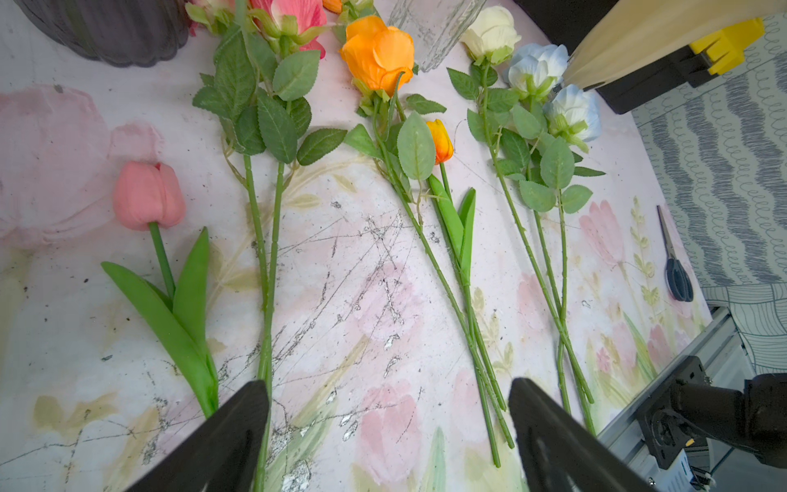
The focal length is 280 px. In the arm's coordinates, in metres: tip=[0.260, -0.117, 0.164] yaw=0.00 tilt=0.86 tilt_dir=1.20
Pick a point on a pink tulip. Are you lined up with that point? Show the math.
Pink tulip: at (146, 196)
Where the gripper would land, going straight down: (317, 360)
Offset right in the image ≈ -0.121 m
Offset up in the image ≈ 0.098 m
Image right, in the arm's axes = (cos(yaw), sin(yaw)) = (cos(0.00), sin(0.00)) = (1.000, 0.000)
Image up, in the arm's axes = (-sin(yaw), cos(yaw)) = (0.000, 1.000)
Move = offset right × image right + offset up × image up = -0.121 × (1.000, 0.000) + 0.098 × (0.000, 1.000) = (-0.121, 0.098) m
Goal = tip + move = (0.260, -0.117) + (-0.121, 0.098) = (0.139, -0.019) m
Distance to move = √((-0.121)² + 0.098²) = 0.156 m
Lined up (within 0.02 m)? 0.156 ≥ 0.02, so no
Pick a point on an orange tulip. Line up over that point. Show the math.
Orange tulip: at (441, 140)
Where the gripper would land, going straight down: (317, 360)
Offset right in the image ≈ 0.107 m
Offset up in the image ≈ 0.201 m
Image right, in the arm's axes = (cos(yaw), sin(yaw)) = (cos(0.00), sin(0.00)) = (1.000, 0.000)
Image up, in the arm's axes = (-sin(yaw), cos(yaw)) = (0.000, 1.000)
Move = offset right × image right + offset up × image up = 0.107 × (1.000, 0.000) + 0.201 × (0.000, 1.000) = (0.107, 0.201) m
Goal = tip + move = (0.260, -0.117) + (0.107, 0.201) = (0.367, 0.084) m
Distance to move = √(0.107² + 0.201²) = 0.228 m
Lined up to begin with (within 0.02 m)? 0.228 ≥ 0.02, so no
